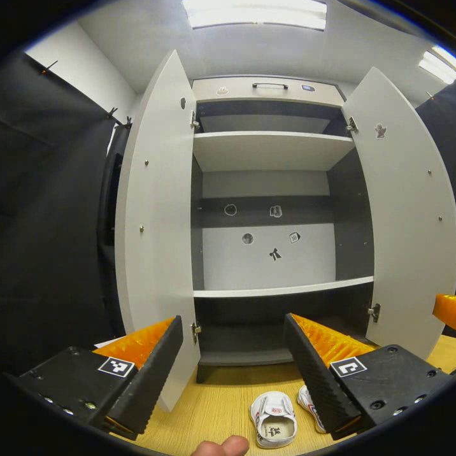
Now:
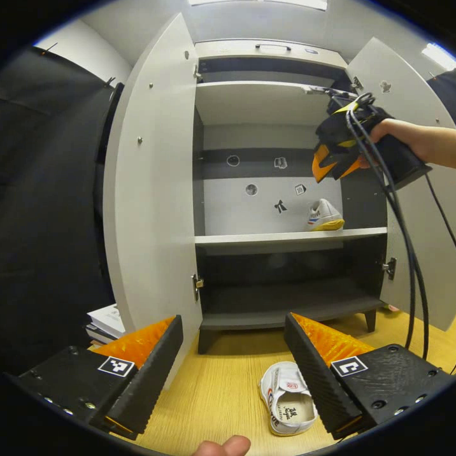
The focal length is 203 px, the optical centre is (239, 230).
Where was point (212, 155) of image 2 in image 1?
[210, 204]
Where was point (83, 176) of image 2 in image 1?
[86, 212]
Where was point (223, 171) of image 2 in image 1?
[221, 220]
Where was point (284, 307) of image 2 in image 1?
[276, 347]
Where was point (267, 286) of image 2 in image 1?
[261, 328]
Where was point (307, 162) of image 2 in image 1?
[302, 209]
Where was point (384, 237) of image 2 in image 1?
[371, 285]
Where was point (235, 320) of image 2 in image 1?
[230, 361]
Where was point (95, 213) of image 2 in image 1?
[98, 249]
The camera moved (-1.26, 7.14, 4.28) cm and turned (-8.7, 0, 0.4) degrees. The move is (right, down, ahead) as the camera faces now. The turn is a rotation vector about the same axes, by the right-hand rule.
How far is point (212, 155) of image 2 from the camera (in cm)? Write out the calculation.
In image 1: (210, 204)
Lens distortion: too large to triangulate
Depth by eye: about 64.0 cm
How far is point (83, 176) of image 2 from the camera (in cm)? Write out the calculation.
In image 1: (86, 212)
Lens distortion: too large to triangulate
Depth by eye: about 68.4 cm
